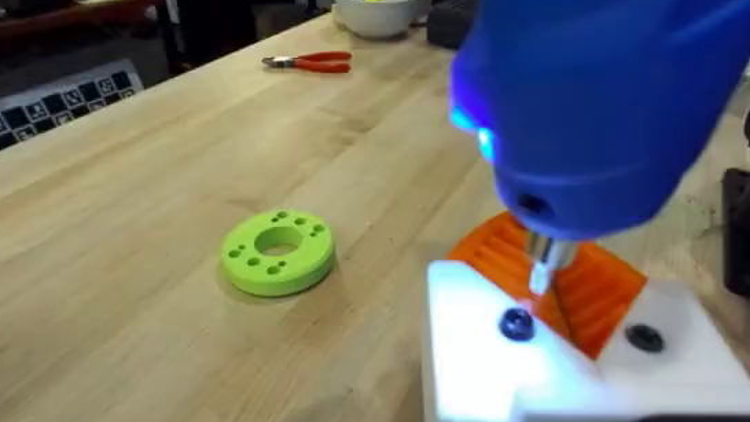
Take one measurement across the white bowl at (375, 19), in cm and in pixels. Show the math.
Actual size ≈ 13.8 cm
Edge pixels: (335, 8), (418, 8)
Apparent size = 418 - 335 = 83 px
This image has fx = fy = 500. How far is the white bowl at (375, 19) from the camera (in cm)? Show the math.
Depth = focal length × actual size / apparent size = 500 × 13.8 / 83 = 83.1 cm
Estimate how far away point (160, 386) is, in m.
0.317
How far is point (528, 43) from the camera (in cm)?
9.4
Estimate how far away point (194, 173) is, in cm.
51.4
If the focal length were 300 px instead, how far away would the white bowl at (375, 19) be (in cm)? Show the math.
Depth = focal length × actual size / apparent size = 300 × 13.8 / 83 = 49.9 cm
